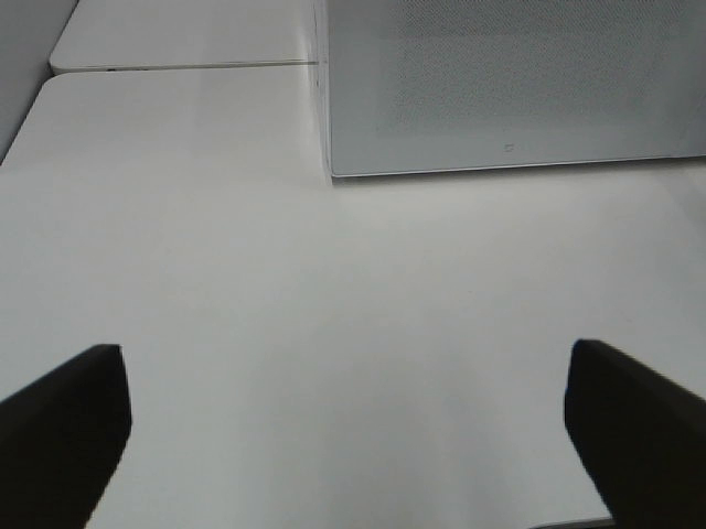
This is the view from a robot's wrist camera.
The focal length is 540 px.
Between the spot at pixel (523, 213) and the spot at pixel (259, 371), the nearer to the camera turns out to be the spot at pixel (259, 371).
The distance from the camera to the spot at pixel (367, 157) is 19 inches.
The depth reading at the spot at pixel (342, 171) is 19 inches.
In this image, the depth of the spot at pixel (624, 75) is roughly 17 inches.
